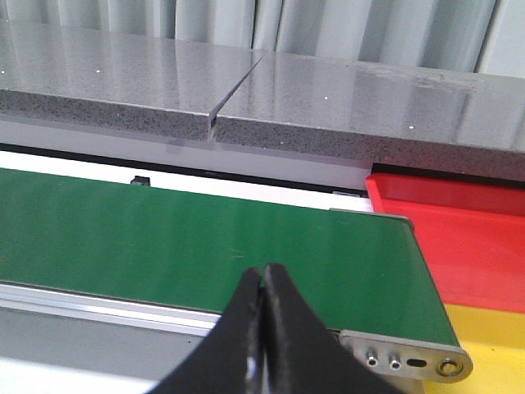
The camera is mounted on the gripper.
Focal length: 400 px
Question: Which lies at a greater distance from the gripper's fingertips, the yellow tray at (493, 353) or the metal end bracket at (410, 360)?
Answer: The yellow tray

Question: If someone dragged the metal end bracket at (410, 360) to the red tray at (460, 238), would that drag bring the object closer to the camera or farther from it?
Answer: Farther

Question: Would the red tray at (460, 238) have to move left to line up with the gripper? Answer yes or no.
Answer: Yes

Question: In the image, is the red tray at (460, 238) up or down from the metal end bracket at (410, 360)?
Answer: Up

